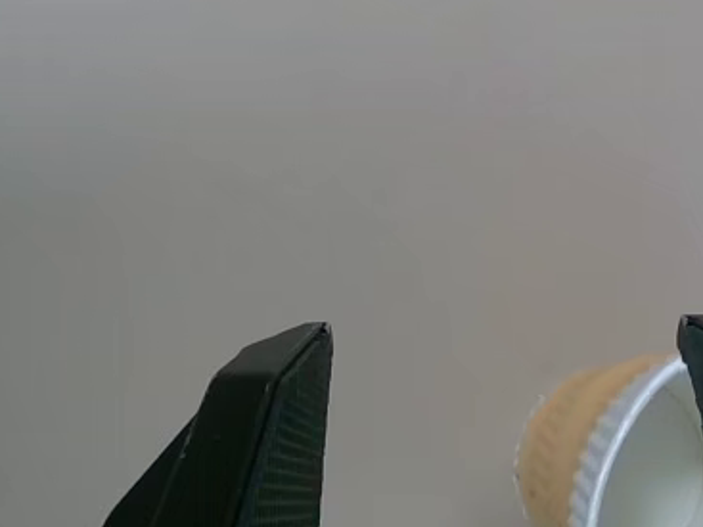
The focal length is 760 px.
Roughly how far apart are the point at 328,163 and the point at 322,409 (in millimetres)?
119

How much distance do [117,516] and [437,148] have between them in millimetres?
156

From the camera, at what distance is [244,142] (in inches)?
8.08

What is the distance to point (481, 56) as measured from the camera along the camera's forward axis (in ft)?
0.690

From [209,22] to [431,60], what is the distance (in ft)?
0.203

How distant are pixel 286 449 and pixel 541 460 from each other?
11.7 centimetres

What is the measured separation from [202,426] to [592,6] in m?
0.187

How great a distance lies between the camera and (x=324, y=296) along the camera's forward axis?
0.202 meters

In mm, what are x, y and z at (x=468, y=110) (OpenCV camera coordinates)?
(33, -44, 209)

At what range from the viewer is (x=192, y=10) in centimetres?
20.7

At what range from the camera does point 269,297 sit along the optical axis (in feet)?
0.663

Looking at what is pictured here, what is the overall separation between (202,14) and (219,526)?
0.563 ft

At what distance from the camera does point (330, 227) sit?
0.672ft

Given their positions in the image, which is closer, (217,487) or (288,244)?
(217,487)

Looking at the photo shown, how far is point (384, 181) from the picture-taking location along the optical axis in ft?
0.679

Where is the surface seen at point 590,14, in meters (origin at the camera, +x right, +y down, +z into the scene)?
(0.070, -0.074, 0.213)

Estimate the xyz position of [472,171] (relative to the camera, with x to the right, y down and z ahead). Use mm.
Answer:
(34, -26, 208)

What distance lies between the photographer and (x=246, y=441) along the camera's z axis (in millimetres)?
71

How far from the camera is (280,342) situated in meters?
0.092
